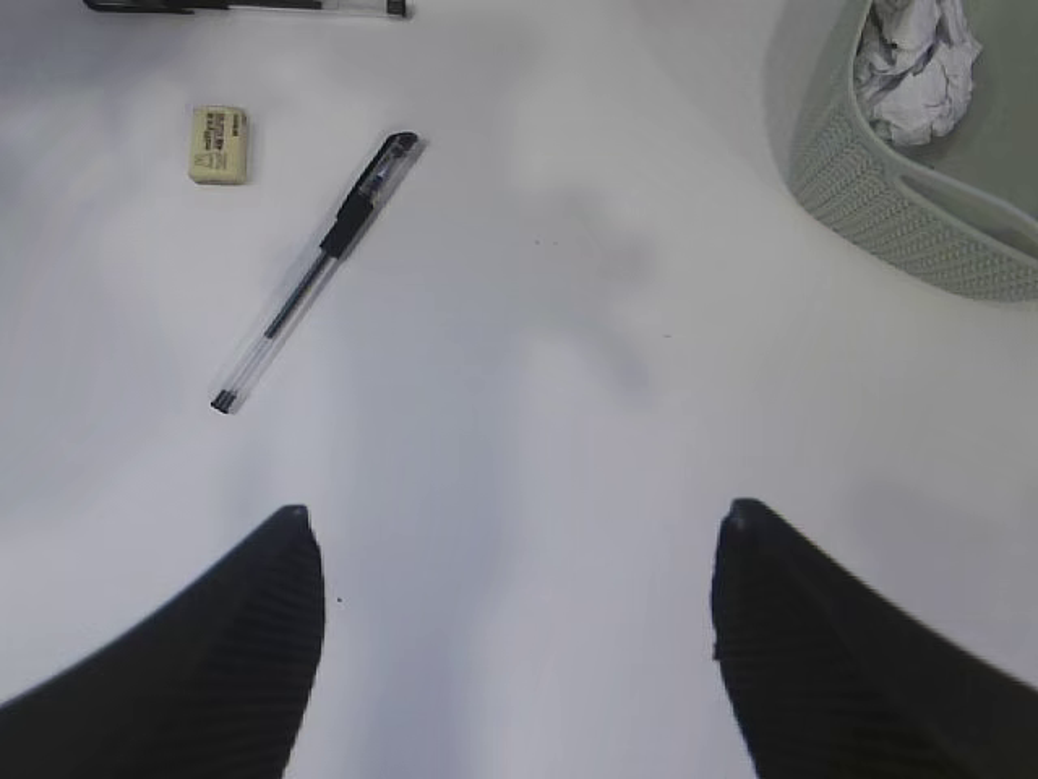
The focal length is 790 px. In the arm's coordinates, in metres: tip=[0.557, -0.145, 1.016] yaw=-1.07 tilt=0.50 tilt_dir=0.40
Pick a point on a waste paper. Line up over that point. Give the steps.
Waste paper: pixel (918, 44)
Where the gripper would land: (475, 455)
Offset right in the image ≈ 0.186 m
Offset up in the image ≈ 0.173 m
Image right, in the arm's axes = (cos(yaw), sin(yaw)) = (cos(-1.07), sin(-1.07)) = (0.480, -0.877)
Image up, in the arm's axes = (-sin(yaw), cos(yaw)) = (0.877, 0.480)
Move = offset right × image right + offset up × image up = 0.186 × (0.480, -0.877) + 0.173 × (0.877, 0.480) = (0.241, -0.080) m
New position = tip + move = (0.557, -0.145) + (0.241, -0.080) = (0.798, -0.225) m
Distance to move = √(0.241² + (-0.080)²) = 0.254 m
Already lined up (within 0.02 m)? 0.254 ≥ 0.02, so no
